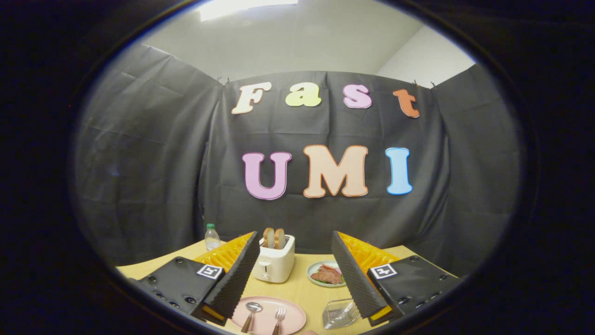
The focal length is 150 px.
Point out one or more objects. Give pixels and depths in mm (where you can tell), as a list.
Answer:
- white toaster (274, 263): 394 mm
- metal spoon (253, 309)
- wire cutlery holder (340, 312)
- clear bottle (212, 237)
- metal fork (279, 317)

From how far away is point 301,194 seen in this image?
800mm

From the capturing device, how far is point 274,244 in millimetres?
485

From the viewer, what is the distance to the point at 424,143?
72.7cm

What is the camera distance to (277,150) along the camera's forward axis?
848 millimetres

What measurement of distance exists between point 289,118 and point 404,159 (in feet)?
2.45

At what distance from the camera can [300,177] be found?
811 mm

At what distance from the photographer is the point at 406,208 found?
0.70m

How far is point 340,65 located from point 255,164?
1869 mm

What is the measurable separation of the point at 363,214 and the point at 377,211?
3.26 inches

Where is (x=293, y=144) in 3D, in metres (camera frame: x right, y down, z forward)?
(-0.041, -0.187, 0.840)

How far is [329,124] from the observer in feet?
2.72

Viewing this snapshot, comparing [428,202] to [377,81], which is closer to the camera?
[428,202]

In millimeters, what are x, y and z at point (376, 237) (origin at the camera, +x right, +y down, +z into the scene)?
(429, 417, 711)

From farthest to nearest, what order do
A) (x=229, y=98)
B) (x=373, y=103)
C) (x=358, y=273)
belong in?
(x=229, y=98), (x=373, y=103), (x=358, y=273)

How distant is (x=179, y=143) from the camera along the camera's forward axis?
745 millimetres

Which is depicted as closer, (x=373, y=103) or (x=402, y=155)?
(x=402, y=155)

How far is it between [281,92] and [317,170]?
66.5 centimetres
